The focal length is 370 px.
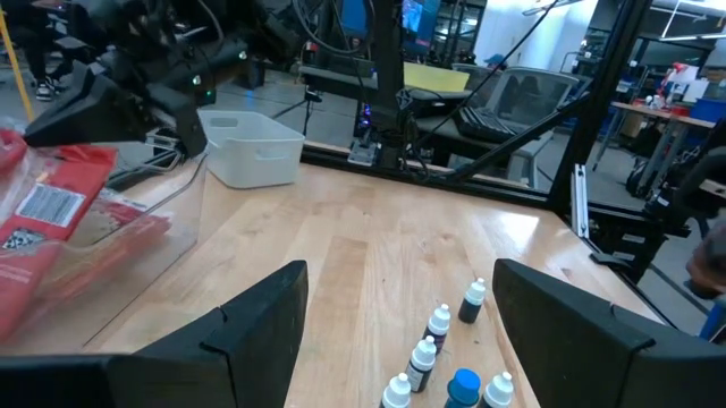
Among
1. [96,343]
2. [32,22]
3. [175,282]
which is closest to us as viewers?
[96,343]

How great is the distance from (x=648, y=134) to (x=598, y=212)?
4.337 metres

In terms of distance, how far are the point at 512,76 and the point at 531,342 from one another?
5.411 ft

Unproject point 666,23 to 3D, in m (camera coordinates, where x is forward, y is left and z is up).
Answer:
(4.464, -3.686, 2.272)

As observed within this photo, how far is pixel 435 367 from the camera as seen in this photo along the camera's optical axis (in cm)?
32.0

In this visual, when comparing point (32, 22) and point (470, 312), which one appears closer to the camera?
point (470, 312)

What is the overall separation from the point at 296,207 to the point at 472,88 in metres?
1.092

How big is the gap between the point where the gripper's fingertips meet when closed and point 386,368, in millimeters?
232

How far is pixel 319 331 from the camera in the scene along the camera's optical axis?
0.336 m

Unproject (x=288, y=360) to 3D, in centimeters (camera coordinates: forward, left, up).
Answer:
(8.8, 1.8, -3.7)

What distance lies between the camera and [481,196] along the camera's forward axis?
764mm

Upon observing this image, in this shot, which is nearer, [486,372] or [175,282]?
[486,372]

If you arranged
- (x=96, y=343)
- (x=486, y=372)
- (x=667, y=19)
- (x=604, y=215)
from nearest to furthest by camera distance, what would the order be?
(x=96, y=343) < (x=486, y=372) < (x=604, y=215) < (x=667, y=19)

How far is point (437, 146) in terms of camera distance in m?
1.065

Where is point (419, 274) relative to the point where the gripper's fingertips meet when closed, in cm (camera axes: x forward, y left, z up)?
(34.2, -5.5, -6.3)

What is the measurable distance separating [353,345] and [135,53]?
1.006 ft

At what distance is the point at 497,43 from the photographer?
454.5 centimetres

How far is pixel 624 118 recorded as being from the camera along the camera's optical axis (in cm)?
427.5

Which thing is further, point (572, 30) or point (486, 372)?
point (572, 30)

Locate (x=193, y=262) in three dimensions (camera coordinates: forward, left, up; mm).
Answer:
(395, 186, -58)

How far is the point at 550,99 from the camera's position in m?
1.399

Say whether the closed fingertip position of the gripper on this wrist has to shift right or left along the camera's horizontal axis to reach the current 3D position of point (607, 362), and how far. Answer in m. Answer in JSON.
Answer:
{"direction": "right", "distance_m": 0.032}

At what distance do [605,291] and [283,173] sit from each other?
0.510m

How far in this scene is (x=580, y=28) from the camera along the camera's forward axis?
3917mm

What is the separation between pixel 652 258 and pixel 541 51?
4.206 metres

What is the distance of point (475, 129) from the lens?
987mm

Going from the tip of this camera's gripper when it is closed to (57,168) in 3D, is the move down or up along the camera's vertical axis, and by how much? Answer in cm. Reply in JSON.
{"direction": "up", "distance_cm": 5.1}
